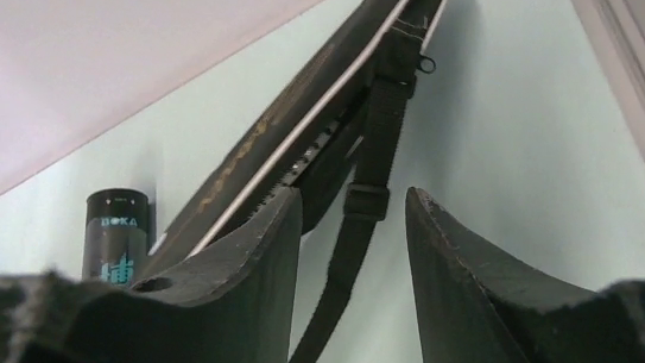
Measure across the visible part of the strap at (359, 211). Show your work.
Physical span ≈ 18.8 cm
Opposite edges: (316, 361), (410, 38)
Span in pixels = √((410 - 316)² + (361 - 38)²) = 336 px
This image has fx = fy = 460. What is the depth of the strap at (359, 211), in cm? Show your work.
Depth = focal length · physical span / span in pixels = 460 · 18.8 / 336 = 25.7 cm
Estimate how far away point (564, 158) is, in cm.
33.1
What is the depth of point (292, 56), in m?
0.529
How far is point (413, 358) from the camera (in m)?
0.337
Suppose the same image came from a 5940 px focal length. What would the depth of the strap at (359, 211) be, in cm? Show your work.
Depth = focal length · physical span / span in pixels = 5940 · 18.8 / 336 = 332.4 cm
